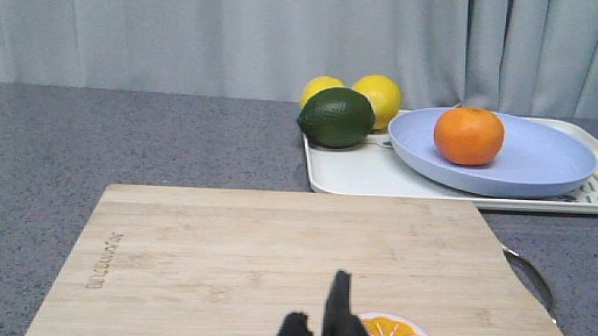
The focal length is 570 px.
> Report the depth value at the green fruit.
62 cm
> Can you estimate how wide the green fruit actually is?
8 cm
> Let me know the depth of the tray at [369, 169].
62 cm
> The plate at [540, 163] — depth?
67 cm
